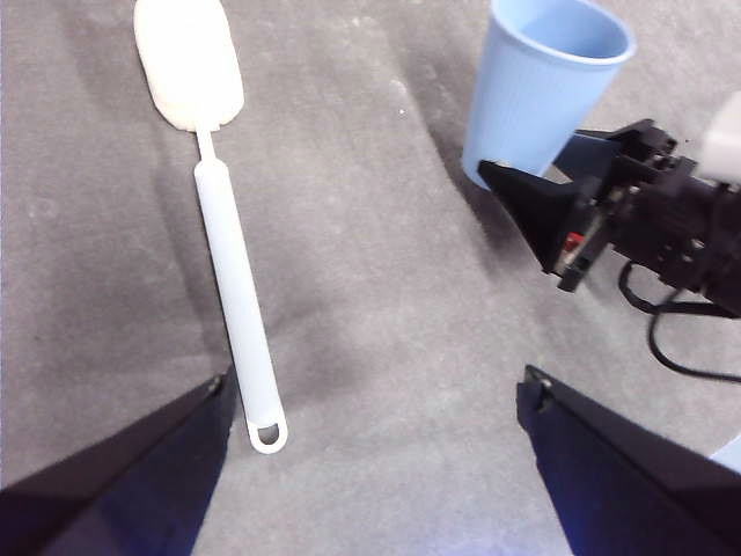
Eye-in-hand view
> To grab the brush located at (x=237, y=289), do I steer left or right?
A. right
B. left
B.
> Along the approach vector, what's the offset from the TCP to the brush located at (x=237, y=289)?
A. 0.152 metres
B. 0.312 metres
A.
